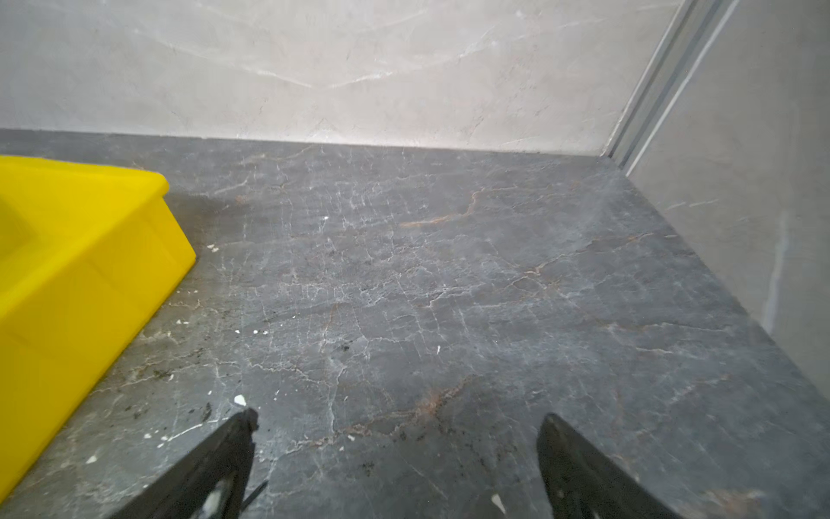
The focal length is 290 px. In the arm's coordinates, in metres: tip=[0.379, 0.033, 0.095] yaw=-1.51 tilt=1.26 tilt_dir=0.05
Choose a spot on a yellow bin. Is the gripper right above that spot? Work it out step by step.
Yellow bin: at (67, 269)
Spot straight below the gripper: (392, 483)
Error right in the picture ≈ -0.180 m
Error up in the picture ≈ 0.079 m
Picture right, in the arm's axes = (cos(yaw), sin(yaw)) = (cos(-1.51), sin(-1.51)) = (0.061, -0.998)
Picture up, in the arm's axes = (-sin(yaw), cos(yaw)) = (0.998, 0.061)
Move = error right × picture right + error up × picture up = -0.180 × (0.061, -0.998) + 0.079 × (0.998, 0.061) = (0.068, 0.184) m
Target = tip + move = (0.379, 0.033) + (0.068, 0.184) = (0.447, 0.217) m
Distance to move = √(0.068² + 0.184²) = 0.196 m
Lined up (within 0.02 m)? 0.196 ≥ 0.02, so no
